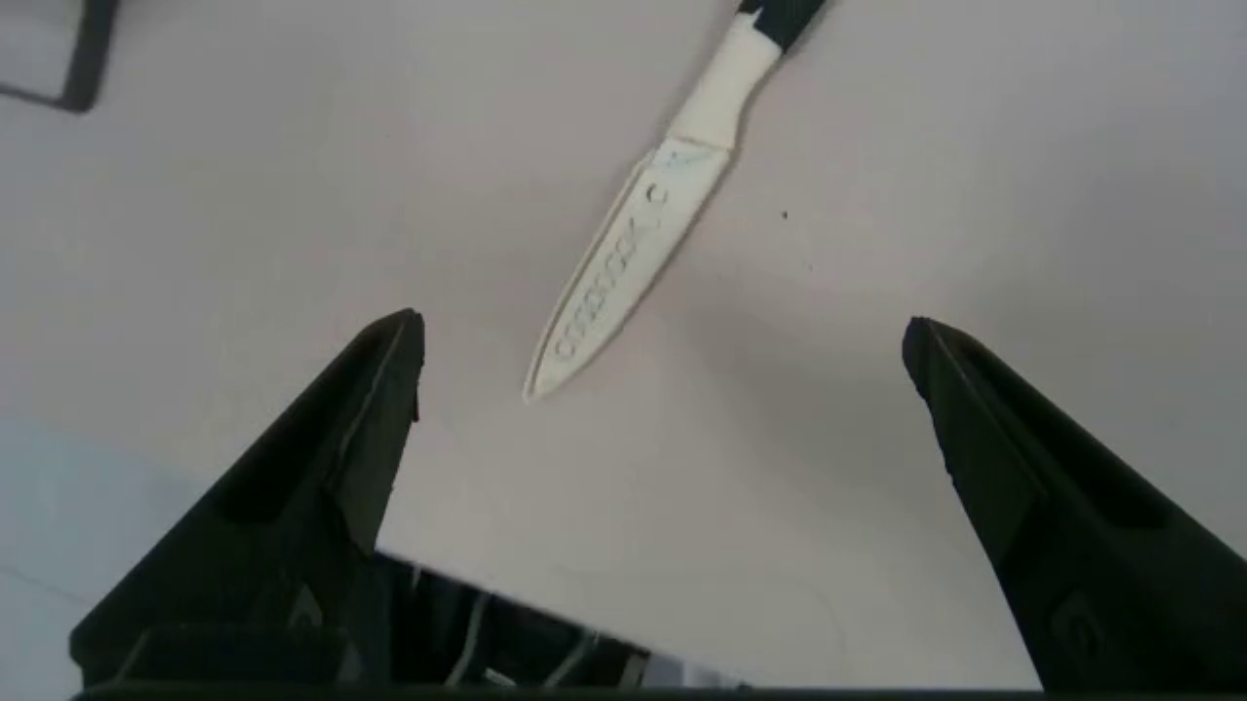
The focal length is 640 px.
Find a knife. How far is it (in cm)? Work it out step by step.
Location: (643, 246)
Opposite edges: (631, 171), (699, 214)
Span in the image = sqrt((699 - 631)^2 + (214 - 171)^2) = 80 px
Actual span: about 3.1 cm
Depth = focal length * actual span / span in the image = 640 * 3.1 / 80 = 24.8 cm
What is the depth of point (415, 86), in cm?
26.9
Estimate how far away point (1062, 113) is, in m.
0.225
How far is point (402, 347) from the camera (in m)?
0.113
